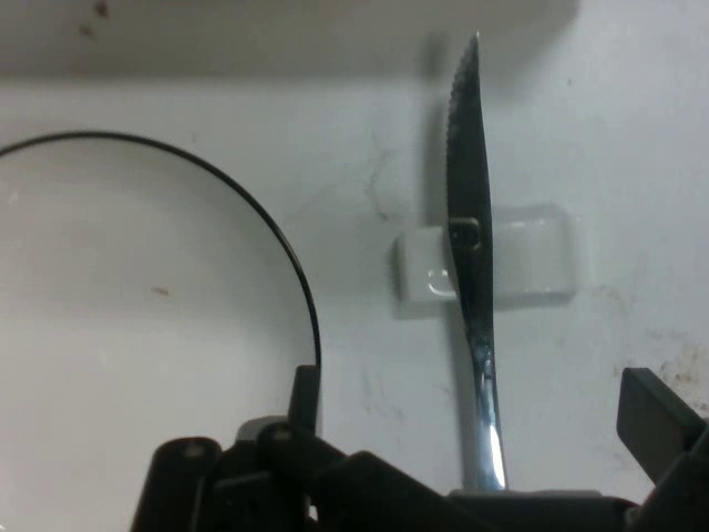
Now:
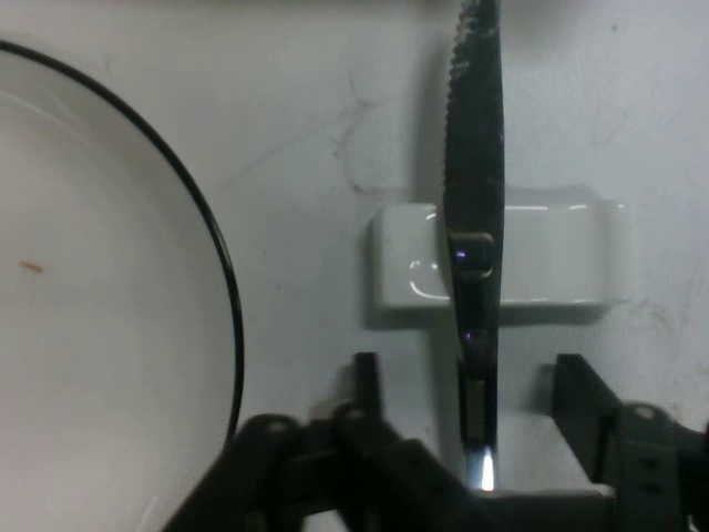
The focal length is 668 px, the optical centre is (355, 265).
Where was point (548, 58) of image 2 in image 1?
[520, 109]
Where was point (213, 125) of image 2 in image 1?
[275, 177]
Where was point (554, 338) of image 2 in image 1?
[536, 318]
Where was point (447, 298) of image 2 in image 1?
[454, 294]
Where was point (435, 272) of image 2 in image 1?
[446, 276]
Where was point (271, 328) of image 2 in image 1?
[328, 323]
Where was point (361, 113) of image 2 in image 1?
[383, 160]
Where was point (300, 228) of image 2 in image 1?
[344, 249]
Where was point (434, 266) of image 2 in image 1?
[445, 272]
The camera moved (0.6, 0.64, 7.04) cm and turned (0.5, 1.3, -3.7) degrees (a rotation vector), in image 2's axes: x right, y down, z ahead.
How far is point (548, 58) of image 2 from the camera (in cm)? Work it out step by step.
Match in image 1: (520, 109)
Lens distortion: small
With the camera's turn undone = (520, 109) rotated by (-0.5, -1.3, 3.7) degrees = (513, 126)
Shift in y = 126 - 58 = 68 px
Pixels from centre = 126 - 265 = -139 px
Depth = (focal length * move down - pixels from centre * move ahead) / shift = (668 * 0.64 - (-139) * 7.04) / 68 = (427.52 - (-978.56)) / 68 = 1406.08 / 68 = 20.7 cm
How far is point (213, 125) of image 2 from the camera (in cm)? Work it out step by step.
Match in image 1: (275, 177)
Lens distortion: small
With the camera's turn undone = (275, 177) rotated by (-0.5, -1.3, 3.7) degrees = (265, 177)
Shift in x = 265 - 213 = 52 px
Pixels from centre = 265 - 355 = -90 px
Depth = (focal length * move right - pixels from centre * move ahead) / shift = (668 * 0.6 - (-90) * 7.04) / 52 = (400.8 - (-633.6)) / 52 = 1034.4 / 52 = 19.9 cm
